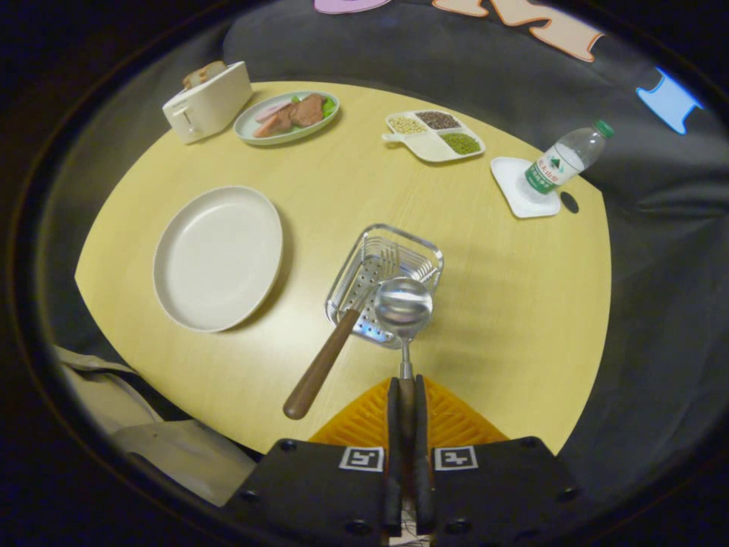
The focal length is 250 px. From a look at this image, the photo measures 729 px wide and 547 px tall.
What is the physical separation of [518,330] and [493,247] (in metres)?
0.140

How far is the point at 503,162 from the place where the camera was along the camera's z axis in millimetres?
362

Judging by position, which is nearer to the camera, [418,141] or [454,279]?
[454,279]

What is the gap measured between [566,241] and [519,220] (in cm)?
10.6

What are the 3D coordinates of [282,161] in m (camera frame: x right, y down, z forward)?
(-0.147, -0.214, 0.365)

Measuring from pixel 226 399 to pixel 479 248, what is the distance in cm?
43.0

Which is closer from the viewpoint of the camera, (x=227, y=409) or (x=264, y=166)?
(x=227, y=409)

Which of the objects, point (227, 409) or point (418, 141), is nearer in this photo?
point (227, 409)

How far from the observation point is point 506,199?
1.130ft

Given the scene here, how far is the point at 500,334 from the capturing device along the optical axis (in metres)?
0.282

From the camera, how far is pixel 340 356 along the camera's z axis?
0.915 feet

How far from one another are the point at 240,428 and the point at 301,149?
0.502 m

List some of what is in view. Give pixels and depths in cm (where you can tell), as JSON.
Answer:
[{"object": "water bottle", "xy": [566, 161]}, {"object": "fork", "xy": [334, 343]}, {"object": "yellow table", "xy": [512, 319], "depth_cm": 28.7}, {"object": "white plate", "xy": [218, 256], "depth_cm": 30.9}, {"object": "spoon", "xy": [403, 307]}, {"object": "small white coaster", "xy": [517, 194], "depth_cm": 34.1}]

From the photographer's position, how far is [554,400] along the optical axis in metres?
0.246

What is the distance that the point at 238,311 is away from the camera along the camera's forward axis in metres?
0.283

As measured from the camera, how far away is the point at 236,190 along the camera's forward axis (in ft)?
1.008

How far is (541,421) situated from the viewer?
9.36 inches

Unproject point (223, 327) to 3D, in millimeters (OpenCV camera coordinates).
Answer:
(-174, 71, 261)
